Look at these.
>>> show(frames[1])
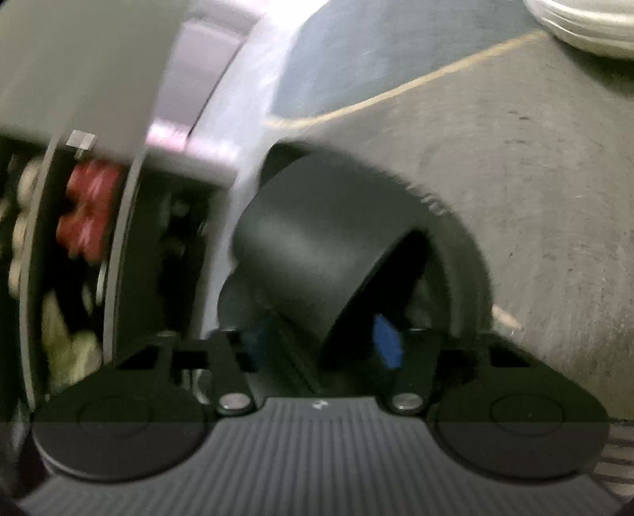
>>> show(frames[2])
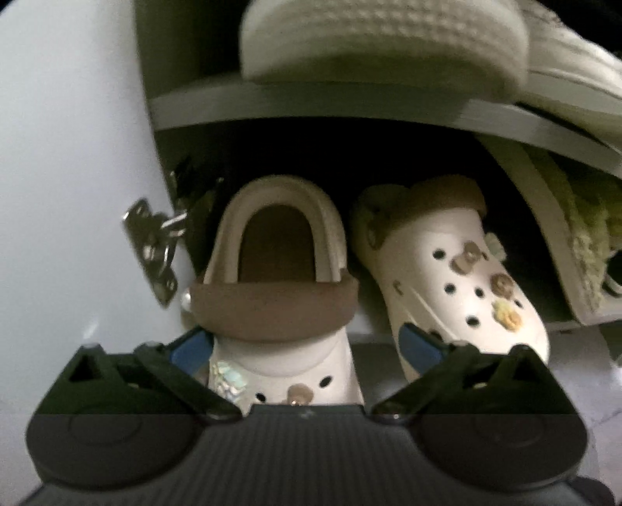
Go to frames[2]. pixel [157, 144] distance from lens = 17.7 cm.
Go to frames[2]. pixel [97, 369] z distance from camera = 6.8 cm.
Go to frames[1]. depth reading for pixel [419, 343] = 8.3 cm.
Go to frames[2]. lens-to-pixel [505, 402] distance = 5.4 cm.
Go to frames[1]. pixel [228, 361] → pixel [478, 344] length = 7.4 cm.
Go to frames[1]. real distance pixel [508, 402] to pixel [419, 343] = 3.6 cm.
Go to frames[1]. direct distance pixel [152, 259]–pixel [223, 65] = 99.6 cm.
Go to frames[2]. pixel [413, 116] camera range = 15.2 cm.
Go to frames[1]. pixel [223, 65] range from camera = 106.9 cm.
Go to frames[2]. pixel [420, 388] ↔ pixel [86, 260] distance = 16.6 cm.
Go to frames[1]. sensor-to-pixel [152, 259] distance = 58.1 cm.
